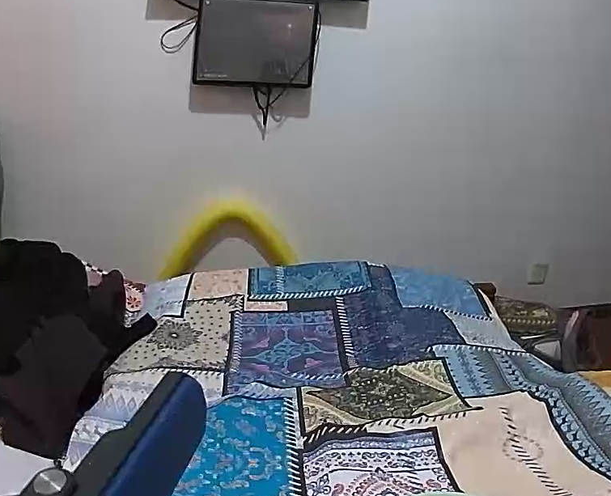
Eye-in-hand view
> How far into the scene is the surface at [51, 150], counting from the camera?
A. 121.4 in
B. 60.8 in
B.
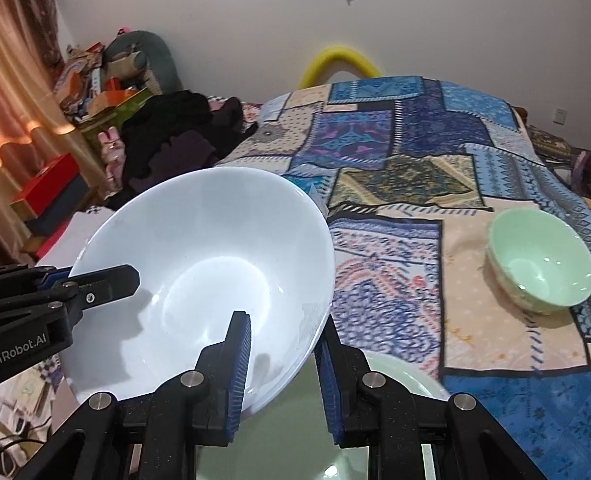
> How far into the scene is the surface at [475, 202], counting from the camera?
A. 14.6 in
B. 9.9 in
A.
